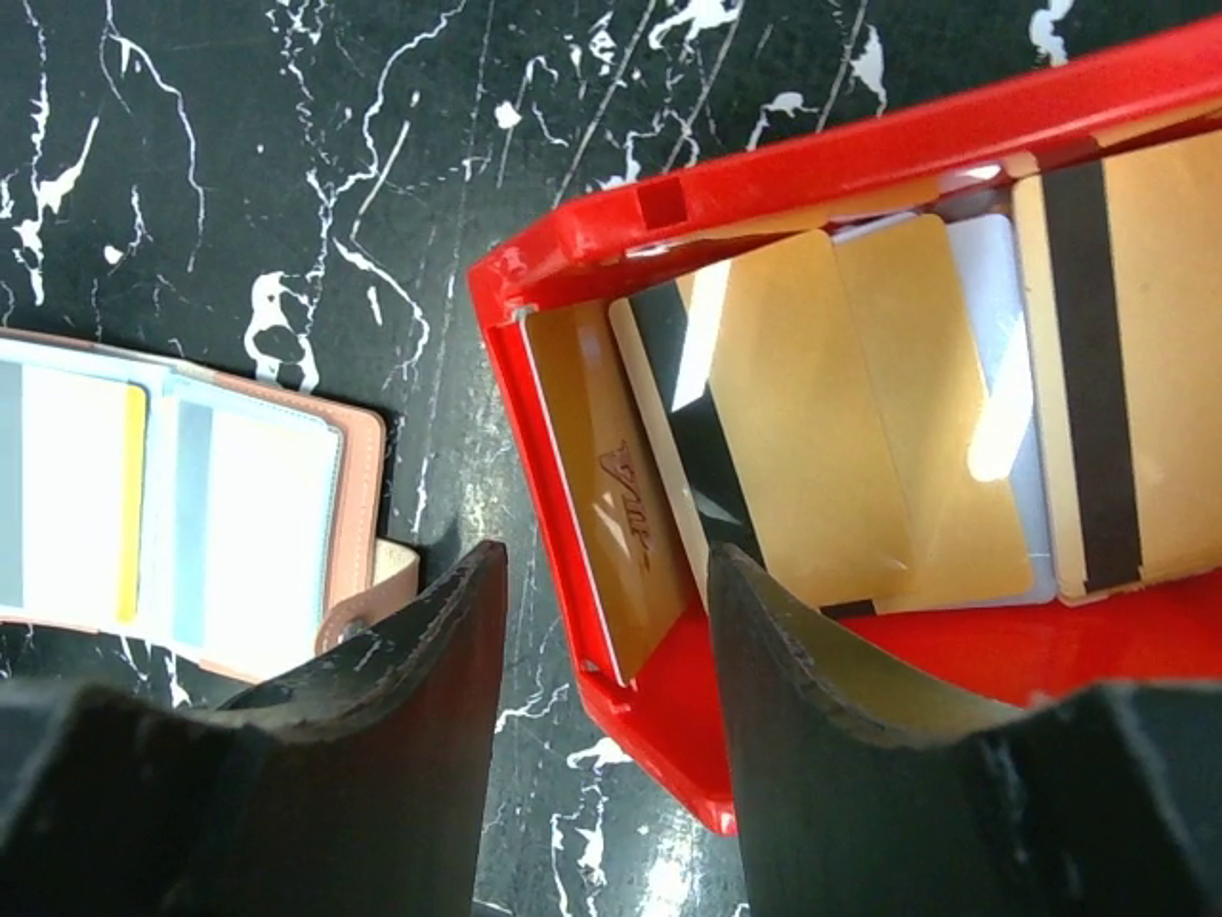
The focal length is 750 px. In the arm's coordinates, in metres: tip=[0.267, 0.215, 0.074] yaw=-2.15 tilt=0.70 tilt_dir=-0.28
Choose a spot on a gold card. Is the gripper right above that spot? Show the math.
Gold card: pixel (638, 572)
Spot straight below the gripper: (649, 511)
Offset right in the picture ≈ -0.002 m
Offset up in the picture ≈ -0.014 m
Picture right, in the arm's axes = (cos(yaw), sin(yaw)) = (cos(-2.15), sin(-2.15)) = (-0.547, -0.837)
Picture up, in the arm's axes = (-sin(yaw), cos(yaw)) = (0.837, -0.547)
Move = offset right × picture right + offset up × picture up = -0.002 × (-0.547, -0.837) + (-0.014) × (0.837, -0.547) = (-0.011, 0.009) m
New position = tip + move = (0.267, 0.215) + (-0.011, 0.009) = (0.256, 0.224) m
Distance to move = √((-0.011)² + 0.009²) = 0.014 m
Lined up (within 0.02 m)? 0.014 < 0.02, so yes
